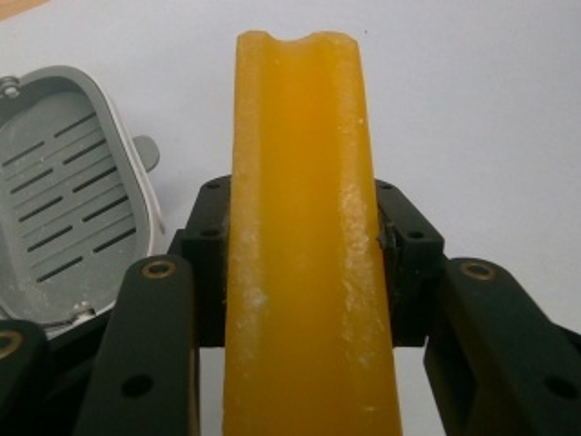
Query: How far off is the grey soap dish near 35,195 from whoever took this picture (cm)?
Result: Maybe 18.7 cm.
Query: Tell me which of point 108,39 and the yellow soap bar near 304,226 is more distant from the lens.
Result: That would be point 108,39.
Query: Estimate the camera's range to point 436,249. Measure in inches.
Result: About 3.2 in.
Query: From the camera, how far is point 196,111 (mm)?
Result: It's roughly 244 mm from the lens.
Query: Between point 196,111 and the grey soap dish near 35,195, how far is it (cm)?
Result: Approximately 10.4 cm.
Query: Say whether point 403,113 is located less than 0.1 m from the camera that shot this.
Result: No
